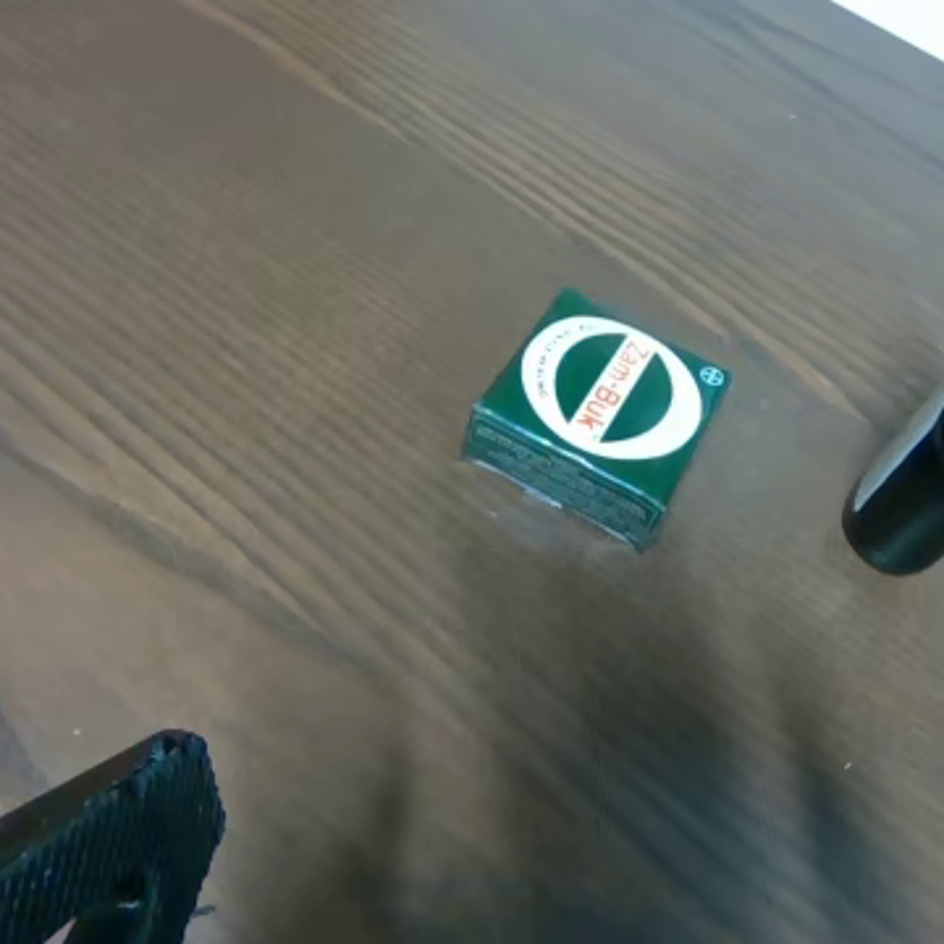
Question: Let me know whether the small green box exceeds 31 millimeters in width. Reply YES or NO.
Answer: YES.

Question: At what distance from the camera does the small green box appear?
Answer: 251 millimeters.

